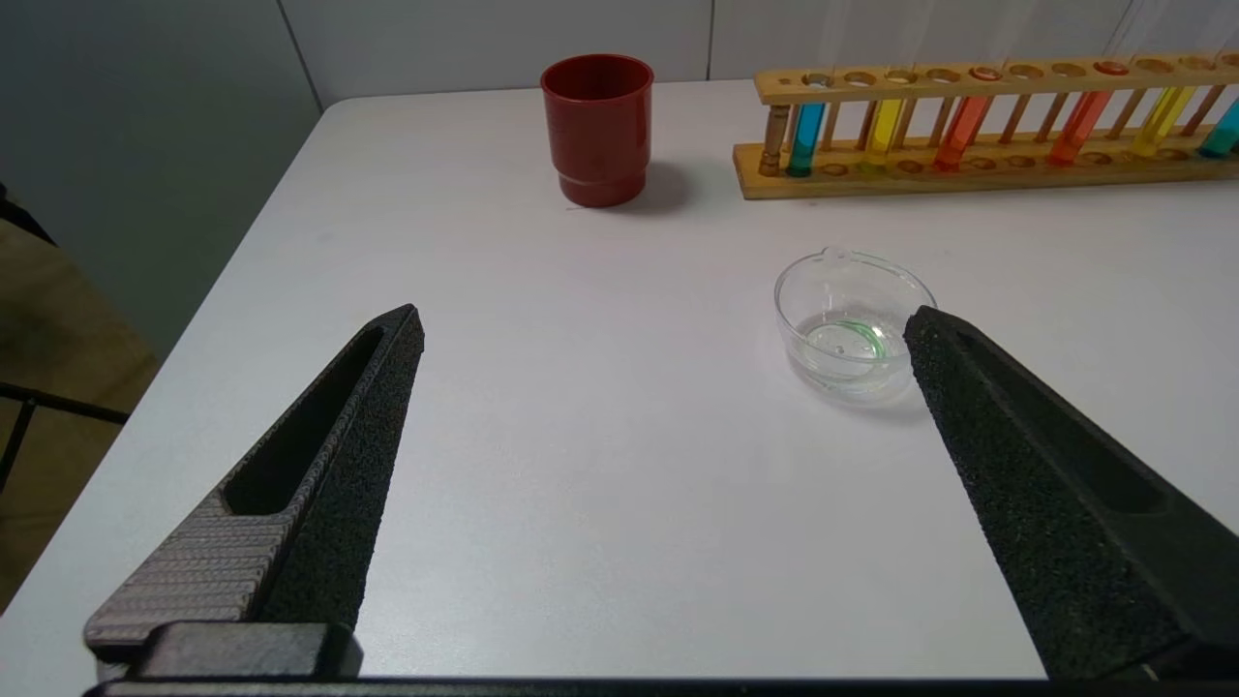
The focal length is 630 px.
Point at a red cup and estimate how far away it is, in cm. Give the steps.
Position in the image: (595, 85)
Opposite edges: (596, 54), (596, 206)
Size in the image = 206 - 54 = 152 px
Real size ~ 11.5 cm
Depth = focal length * real size / size in the image = 630 * 11.5 / 152 = 47.7 cm
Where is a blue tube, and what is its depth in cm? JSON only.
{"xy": [810, 109], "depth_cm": 44.8}
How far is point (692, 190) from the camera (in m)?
0.51
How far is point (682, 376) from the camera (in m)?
0.37
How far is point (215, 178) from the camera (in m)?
0.73
